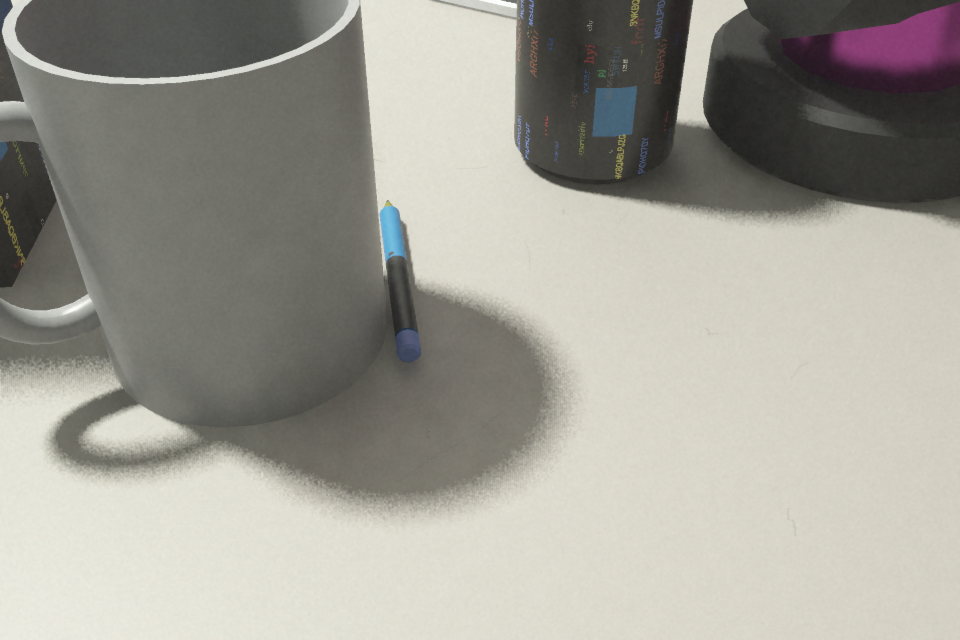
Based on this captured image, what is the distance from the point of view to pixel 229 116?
0.759 feet

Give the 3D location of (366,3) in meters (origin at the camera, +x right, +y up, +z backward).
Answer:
(-0.063, 0.176, -0.544)

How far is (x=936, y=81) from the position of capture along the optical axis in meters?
0.381

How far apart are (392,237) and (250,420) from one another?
9.5 centimetres

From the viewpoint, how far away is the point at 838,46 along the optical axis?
15.05 inches

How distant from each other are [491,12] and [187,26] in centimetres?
26.0

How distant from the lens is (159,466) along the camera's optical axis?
28.2cm

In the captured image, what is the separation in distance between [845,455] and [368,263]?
15.1cm

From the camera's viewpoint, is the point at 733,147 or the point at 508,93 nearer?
the point at 733,147

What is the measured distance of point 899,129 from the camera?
365 mm

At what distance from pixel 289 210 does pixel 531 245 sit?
0.130 meters

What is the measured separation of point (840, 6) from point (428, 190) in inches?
6.56

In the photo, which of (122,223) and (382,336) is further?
(382,336)

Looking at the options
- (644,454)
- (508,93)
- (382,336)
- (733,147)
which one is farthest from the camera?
(508,93)

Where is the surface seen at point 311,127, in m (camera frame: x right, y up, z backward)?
(-0.043, 0.049, -0.247)

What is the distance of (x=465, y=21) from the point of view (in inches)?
20.63

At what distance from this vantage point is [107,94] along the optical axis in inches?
8.83

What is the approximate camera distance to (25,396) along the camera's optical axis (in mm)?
304

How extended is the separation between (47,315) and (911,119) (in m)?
0.309

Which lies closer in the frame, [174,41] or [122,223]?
[122,223]

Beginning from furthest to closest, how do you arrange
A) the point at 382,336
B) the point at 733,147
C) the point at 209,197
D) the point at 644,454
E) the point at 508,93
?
the point at 508,93 > the point at 733,147 > the point at 382,336 > the point at 644,454 > the point at 209,197

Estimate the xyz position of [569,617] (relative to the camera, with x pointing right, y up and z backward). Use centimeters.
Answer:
(2.2, -7.4, -24.3)

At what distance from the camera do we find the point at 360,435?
0.954 ft
